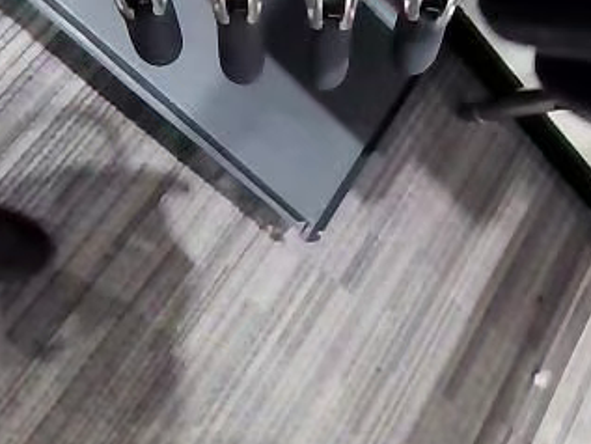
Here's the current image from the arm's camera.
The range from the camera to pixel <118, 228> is 23.1 inches.
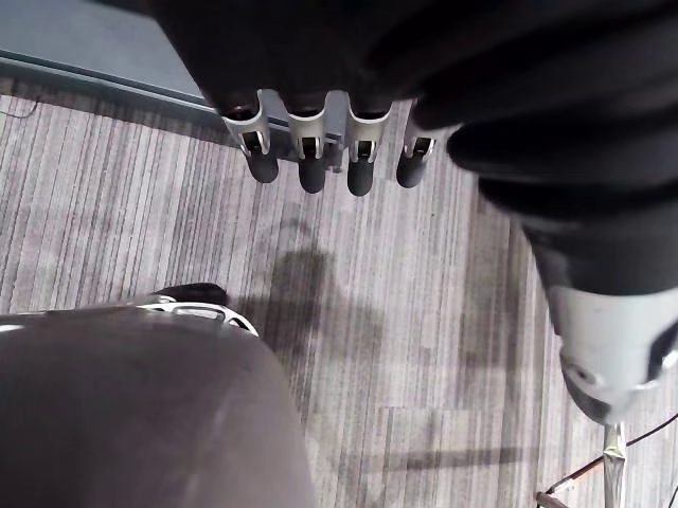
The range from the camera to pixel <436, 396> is 25.5 inches.
